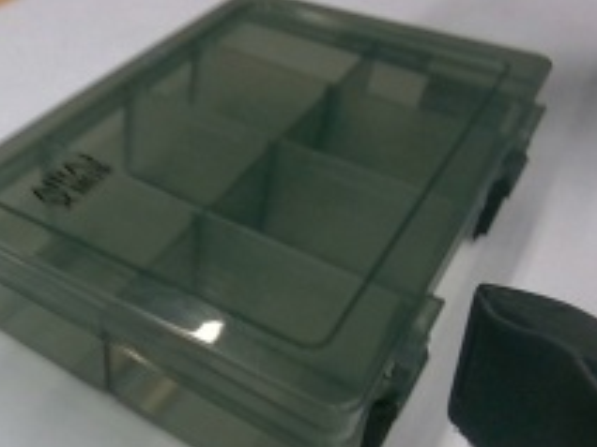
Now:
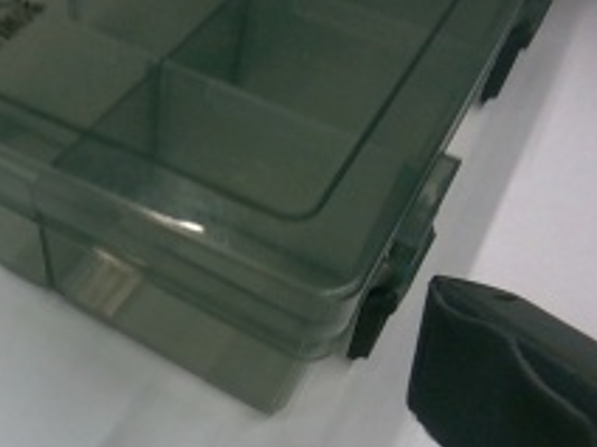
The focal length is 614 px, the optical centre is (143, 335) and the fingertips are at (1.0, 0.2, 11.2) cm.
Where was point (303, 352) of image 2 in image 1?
out of view
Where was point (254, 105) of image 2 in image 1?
[278, 250]
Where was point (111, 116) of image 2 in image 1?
[163, 258]
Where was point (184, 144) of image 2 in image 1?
[220, 282]
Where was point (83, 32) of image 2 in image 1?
[142, 189]
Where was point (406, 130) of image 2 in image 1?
[403, 274]
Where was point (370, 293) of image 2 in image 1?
[374, 405]
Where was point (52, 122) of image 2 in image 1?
[117, 262]
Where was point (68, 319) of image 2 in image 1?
[120, 416]
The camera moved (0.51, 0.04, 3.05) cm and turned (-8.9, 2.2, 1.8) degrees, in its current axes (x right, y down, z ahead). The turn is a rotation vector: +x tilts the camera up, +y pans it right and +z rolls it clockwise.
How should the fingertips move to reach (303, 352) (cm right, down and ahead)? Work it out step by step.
Match in image 1: out of view, so can't triangulate
Estimated depth ≈ 11.1 cm
Right of the camera = (x − centre x) × depth ÷ focal length = (303 − 143) × 11.1 ÷ 614 = 2.9 cm
Down from the camera = (y − centre y) × depth ÷ focal length = (352 − 335) × 11.1 ÷ 614 = 0.3 cm
Offset = (right, down, depth) − fingertips = (2.9, 0.3, 11.1) − (1.0, 0.2, 11.2) = (1.9, 0.1, -0.1) cm
Between the fingers? yes
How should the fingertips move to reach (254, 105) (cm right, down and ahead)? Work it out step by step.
Match in image 1: (278, 250)
Lens distortion: small
Corrected for the turn = (278, 250) rotated by (8.9, -2.2, -1.8) degrees = (253, 147)
Parallax in y = 147 − 105 = 42 px
Pixels from centre = 147 − 335 = -188 px
Depth = (focal length × move down − pixels from centre × move ahead) ÷ parallax = (614 × 0.04 − (-188) × 3.05) ÷ 42 = (24.56 − (-573.4)) ÷ 42 = 597.96 ÷ 42 = 14.2 cm
Right of the camera = (x − centre x) × depth ÷ focal length = (254 − 143) × 14.2 ÷ 614 = 2.6 cm
Down from the camera = (y − centre y) × depth ÷ focal length = (105 − 335) × 14.2 ÷ 614 = -5.3 cm
Offset = (right, down, depth) − fingertips = (2.6, -5.3, 14.2) − (1.0, 0.2, 11.2) = (1.6, -5.5, 3.0) cm
Between the fingers? no
